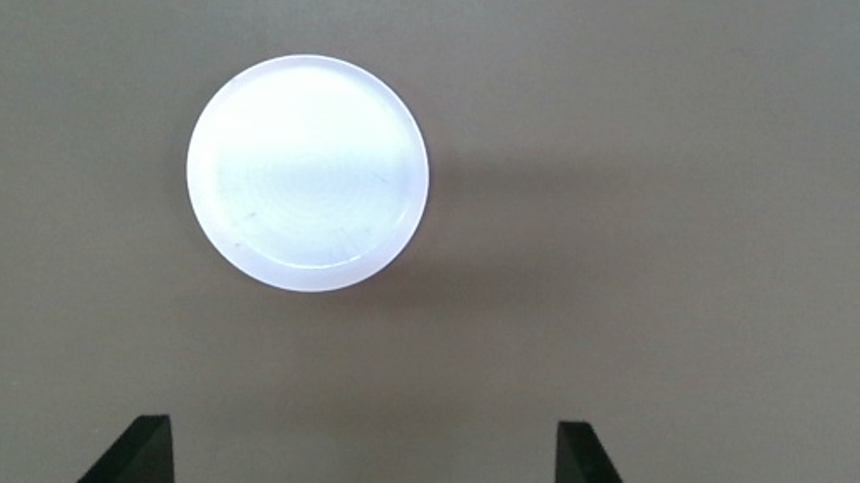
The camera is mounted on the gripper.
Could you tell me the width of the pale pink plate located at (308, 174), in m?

Measured across, the pale pink plate located at (308, 174) comes to 0.186m.

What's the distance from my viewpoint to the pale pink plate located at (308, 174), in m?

The distance from the camera to the pale pink plate located at (308, 174) is 0.511m.

